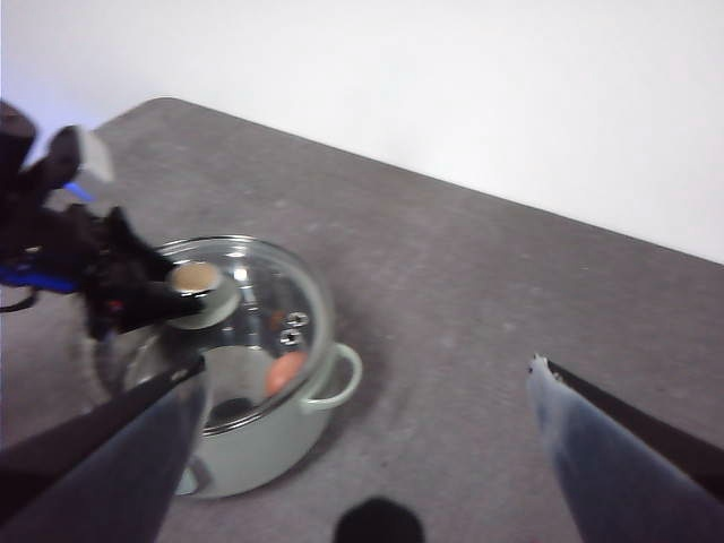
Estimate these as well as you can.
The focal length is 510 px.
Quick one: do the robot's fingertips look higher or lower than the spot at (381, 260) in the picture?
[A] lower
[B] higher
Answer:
A
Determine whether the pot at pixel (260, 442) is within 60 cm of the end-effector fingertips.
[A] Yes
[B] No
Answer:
A
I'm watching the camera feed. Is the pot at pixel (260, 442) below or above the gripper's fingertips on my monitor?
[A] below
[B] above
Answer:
A
